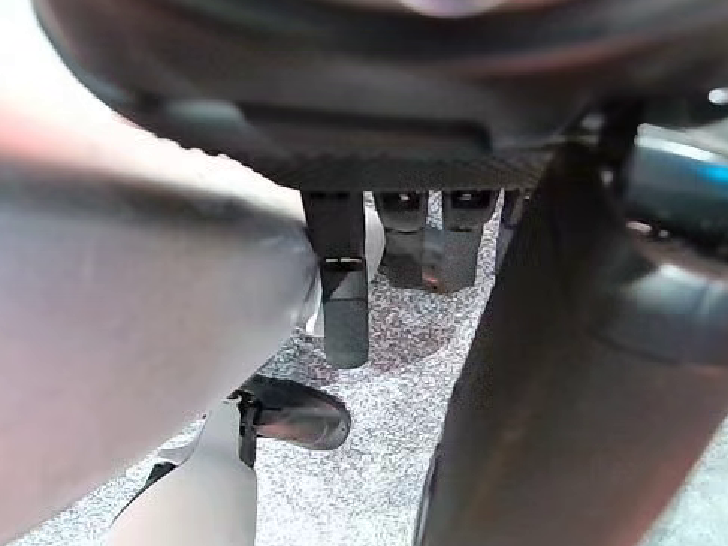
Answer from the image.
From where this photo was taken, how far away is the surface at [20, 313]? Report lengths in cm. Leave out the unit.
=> 7.8
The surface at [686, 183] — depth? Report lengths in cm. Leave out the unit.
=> 5.0
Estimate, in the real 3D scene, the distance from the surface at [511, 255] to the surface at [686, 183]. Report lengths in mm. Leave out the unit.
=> 24
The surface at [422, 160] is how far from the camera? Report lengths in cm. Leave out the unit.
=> 7.0
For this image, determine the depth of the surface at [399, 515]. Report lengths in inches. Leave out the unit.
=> 23.2
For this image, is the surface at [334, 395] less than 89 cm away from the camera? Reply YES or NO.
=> YES.
